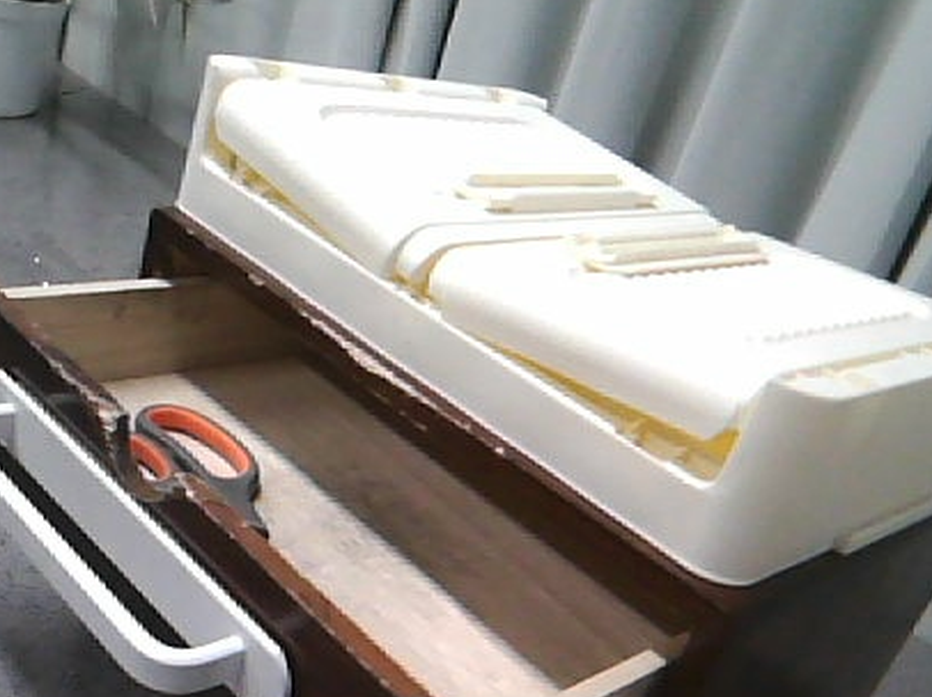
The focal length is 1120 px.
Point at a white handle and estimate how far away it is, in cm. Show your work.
Position in the image: (233, 654)
Endpoints: (71, 605), (155, 524)
Span in pixels = sqrt((155 - 71)^2 + (605 - 524)^2) = 117 px
Actual span: about 3.8 cm
Distance from the camera = focal length * actual span / span in pixels = 1120 * 3.8 / 117 = 36.4 cm
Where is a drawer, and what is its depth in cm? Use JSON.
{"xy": [416, 574], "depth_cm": 48.5}
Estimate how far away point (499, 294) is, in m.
0.41
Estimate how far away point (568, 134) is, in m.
0.65
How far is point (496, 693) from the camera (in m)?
0.43
